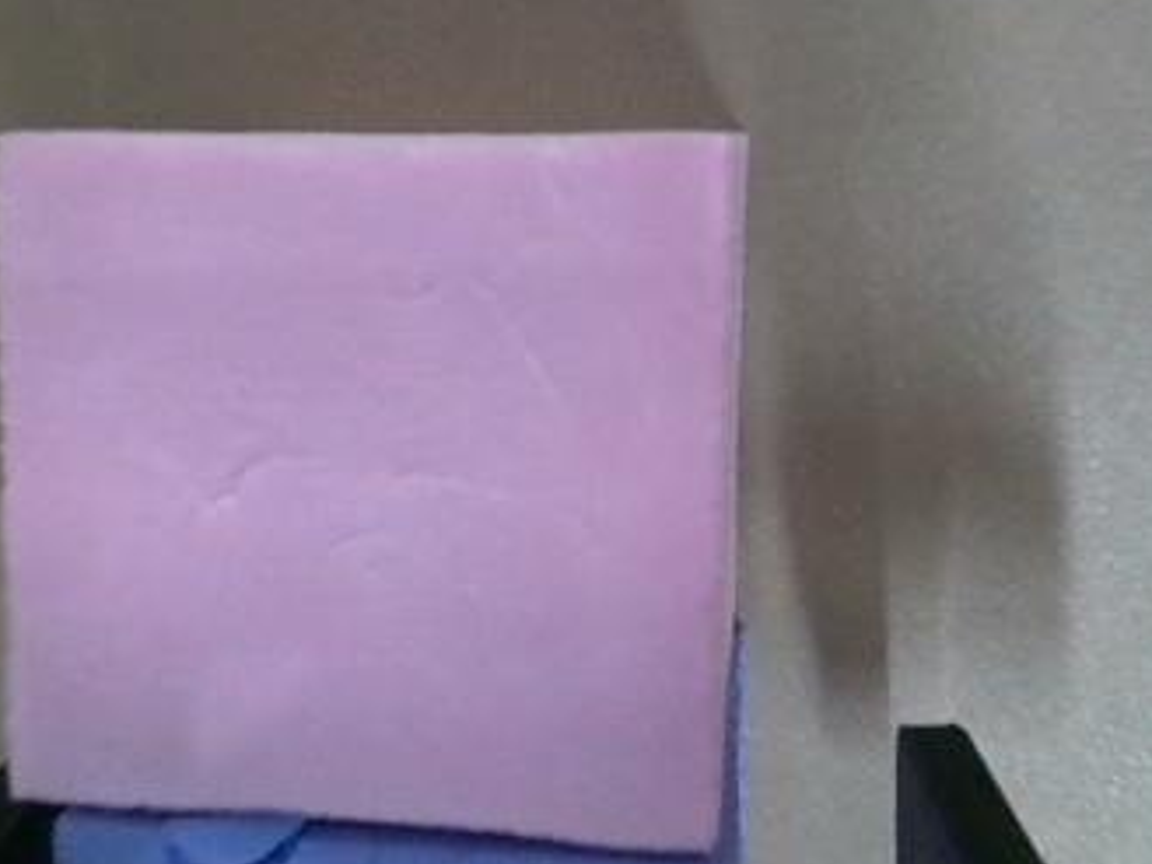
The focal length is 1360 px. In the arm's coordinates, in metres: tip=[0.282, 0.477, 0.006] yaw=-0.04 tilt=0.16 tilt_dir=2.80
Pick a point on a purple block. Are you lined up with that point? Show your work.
Purple block: pixel (372, 484)
Spot straight below the gripper: (500, 746)
Offset right in the image ≈ 0.001 m
Offset up in the image ≈ 0.045 m
Image right, in the arm's axes = (cos(yaw), sin(yaw)) = (cos(-0.04), sin(-0.04)) = (0.999, -0.040)
Image up, in the arm's axes = (-sin(yaw), cos(yaw)) = (0.040, 0.999)
Move = offset right × image right + offset up × image up = 0.001 × (0.999, -0.040) + 0.045 × (0.040, 0.999) = (0.003, 0.045) m
New position = tip + move = (0.282, 0.477) + (0.003, 0.045) = (0.285, 0.522) m
Length of the move = √(0.003² + 0.045²) = 0.045 m
Lined up (within 0.02 m)? 0.045 ≥ 0.02, so no
